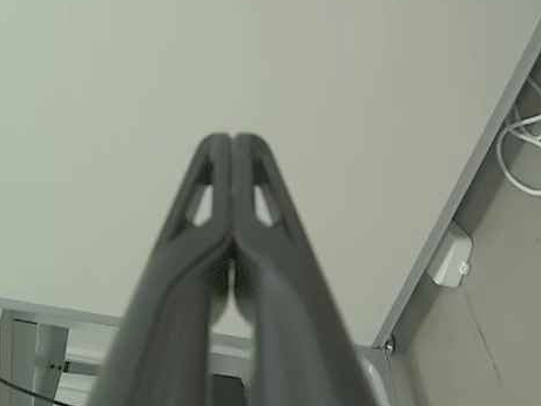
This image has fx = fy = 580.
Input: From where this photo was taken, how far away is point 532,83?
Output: 86.2 cm.
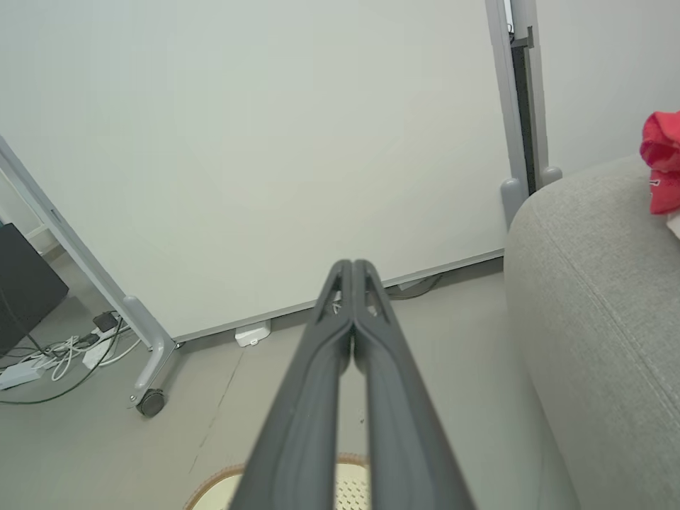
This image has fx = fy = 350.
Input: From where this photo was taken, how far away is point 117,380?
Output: 107.5 cm.
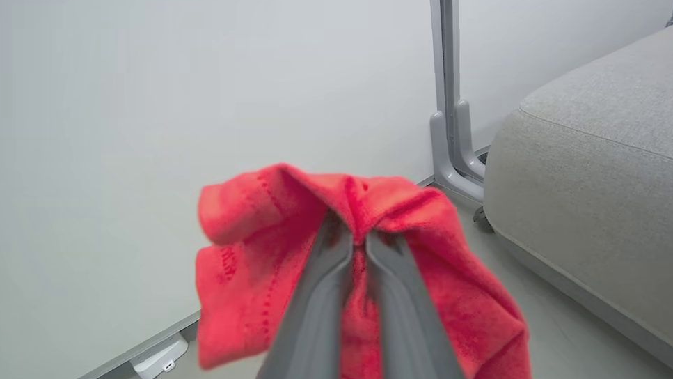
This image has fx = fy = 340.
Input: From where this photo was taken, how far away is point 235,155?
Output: 58.1 cm.
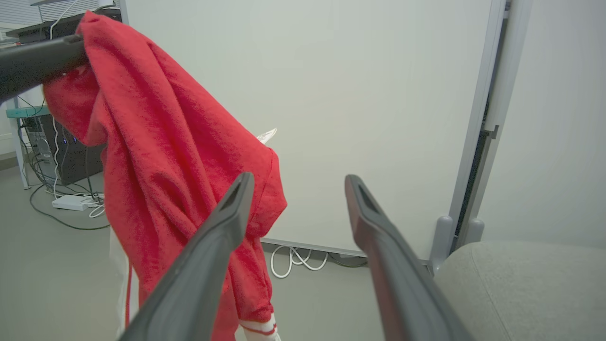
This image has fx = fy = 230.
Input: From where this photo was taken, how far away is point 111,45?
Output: 12.0 cm.
